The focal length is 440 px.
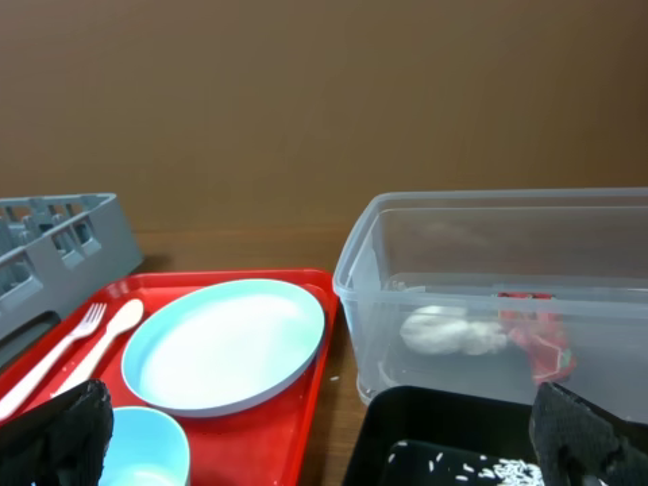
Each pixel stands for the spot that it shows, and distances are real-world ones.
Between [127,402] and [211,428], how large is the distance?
87 mm

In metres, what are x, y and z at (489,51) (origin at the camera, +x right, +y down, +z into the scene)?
(0.187, -0.216, 0.492)

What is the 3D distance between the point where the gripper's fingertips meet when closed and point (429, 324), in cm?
19.7

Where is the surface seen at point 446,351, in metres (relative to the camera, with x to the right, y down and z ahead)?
(0.079, 0.071, 0.285)

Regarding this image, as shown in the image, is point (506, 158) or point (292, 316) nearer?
point (292, 316)

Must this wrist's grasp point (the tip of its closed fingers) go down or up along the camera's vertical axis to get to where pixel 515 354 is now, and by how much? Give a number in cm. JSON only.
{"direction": "down", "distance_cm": 3.4}

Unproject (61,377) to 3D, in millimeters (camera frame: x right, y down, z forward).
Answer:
(-244, 125, 402)

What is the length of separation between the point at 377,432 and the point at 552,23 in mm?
456

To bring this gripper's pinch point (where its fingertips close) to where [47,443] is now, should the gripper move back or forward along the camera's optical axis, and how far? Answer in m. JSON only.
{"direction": "back", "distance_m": 0.022}

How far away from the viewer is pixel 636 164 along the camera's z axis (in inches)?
20.16

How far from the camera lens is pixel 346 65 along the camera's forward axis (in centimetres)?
53.1

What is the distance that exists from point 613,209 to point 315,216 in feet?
1.212

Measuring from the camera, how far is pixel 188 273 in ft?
1.722

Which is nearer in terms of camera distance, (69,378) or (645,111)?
(69,378)

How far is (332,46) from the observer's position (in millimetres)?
525

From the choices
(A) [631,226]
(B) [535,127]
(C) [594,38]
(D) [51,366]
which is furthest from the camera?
(B) [535,127]

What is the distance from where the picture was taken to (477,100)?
1.699 ft

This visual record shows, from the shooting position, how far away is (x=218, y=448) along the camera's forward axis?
1.011 feet

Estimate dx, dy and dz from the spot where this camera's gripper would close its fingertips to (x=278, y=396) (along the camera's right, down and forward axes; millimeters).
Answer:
(-35, 86, 251)

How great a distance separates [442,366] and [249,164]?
0.422 m

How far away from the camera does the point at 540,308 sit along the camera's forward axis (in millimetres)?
248

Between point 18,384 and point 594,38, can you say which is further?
point 594,38

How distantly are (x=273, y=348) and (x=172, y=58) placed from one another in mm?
412

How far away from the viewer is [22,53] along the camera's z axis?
0.614 m

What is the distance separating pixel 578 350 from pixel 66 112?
27.81 inches

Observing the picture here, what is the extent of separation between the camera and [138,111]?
617mm

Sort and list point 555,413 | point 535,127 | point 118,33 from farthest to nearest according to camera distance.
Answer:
point 118,33 → point 535,127 → point 555,413
